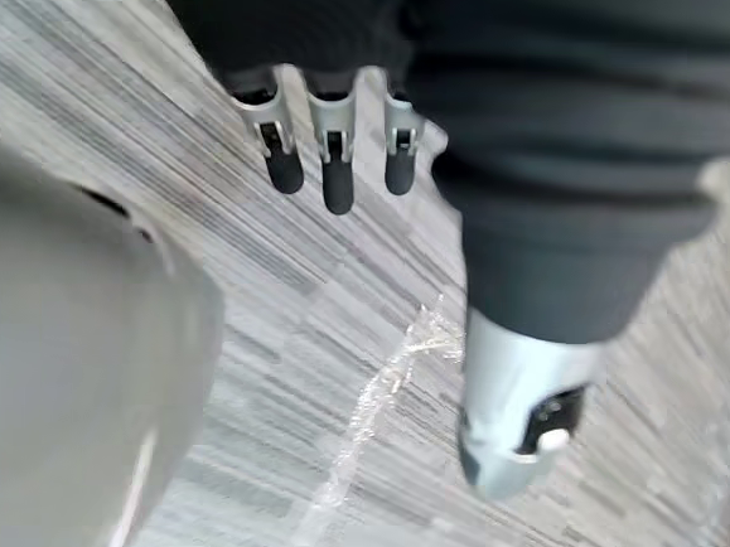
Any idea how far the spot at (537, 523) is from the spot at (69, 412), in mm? approx. 1025mm
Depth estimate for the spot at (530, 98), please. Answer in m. approx. 0.054m
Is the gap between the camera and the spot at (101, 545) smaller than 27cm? yep
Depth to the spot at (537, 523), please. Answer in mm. approx. 863mm
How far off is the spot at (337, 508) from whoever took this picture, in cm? approx. 61.0cm
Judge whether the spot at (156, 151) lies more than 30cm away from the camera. yep
